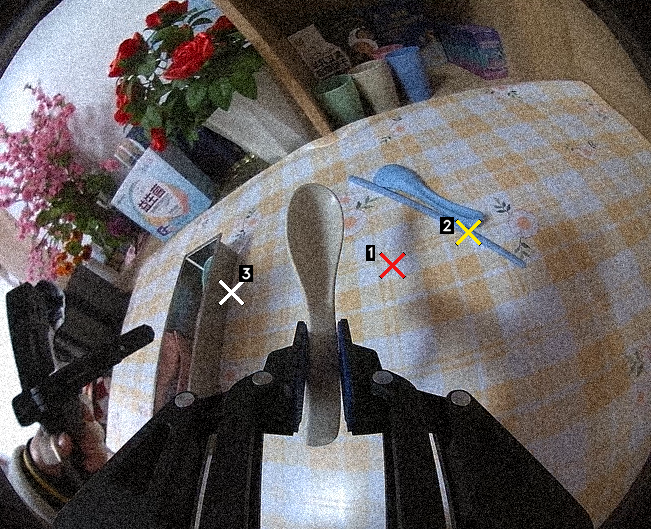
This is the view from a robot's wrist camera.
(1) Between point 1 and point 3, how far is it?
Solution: 0.207 metres
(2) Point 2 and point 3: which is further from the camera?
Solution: point 3
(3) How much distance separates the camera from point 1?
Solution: 0.213 metres
